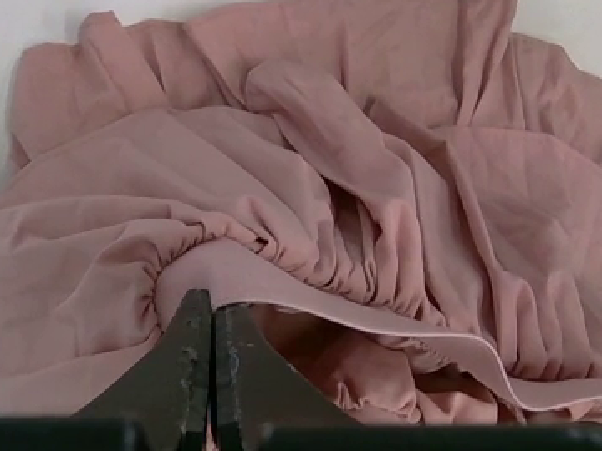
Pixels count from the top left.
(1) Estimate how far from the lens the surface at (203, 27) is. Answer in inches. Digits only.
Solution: 14.3
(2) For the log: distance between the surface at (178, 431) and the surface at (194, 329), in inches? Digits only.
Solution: 1.7
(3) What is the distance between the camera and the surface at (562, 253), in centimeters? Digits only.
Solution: 34.5
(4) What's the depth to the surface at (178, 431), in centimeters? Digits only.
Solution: 6.8
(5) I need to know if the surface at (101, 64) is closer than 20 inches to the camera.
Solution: yes
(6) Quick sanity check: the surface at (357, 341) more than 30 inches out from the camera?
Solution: no
